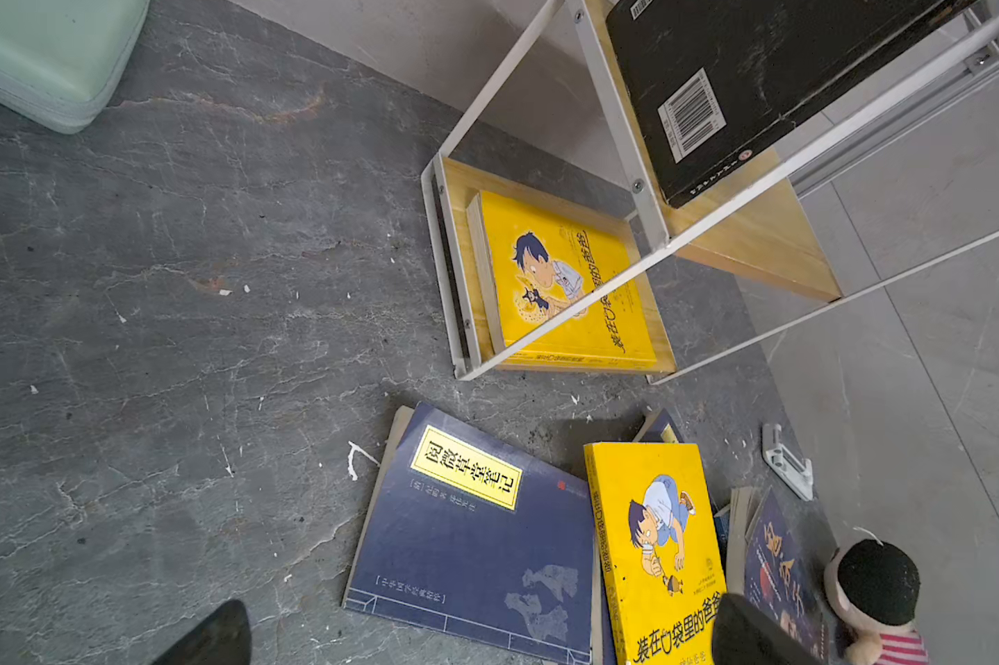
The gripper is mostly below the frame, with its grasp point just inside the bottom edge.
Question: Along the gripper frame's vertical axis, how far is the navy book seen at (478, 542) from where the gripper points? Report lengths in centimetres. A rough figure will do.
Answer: Down 17cm.

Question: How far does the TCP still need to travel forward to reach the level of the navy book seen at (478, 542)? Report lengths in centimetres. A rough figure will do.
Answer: 18cm.

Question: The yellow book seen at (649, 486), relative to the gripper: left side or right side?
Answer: Right.

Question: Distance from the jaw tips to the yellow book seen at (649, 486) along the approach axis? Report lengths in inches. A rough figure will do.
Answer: 11in.

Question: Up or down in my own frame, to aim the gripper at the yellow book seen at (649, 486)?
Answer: Down.

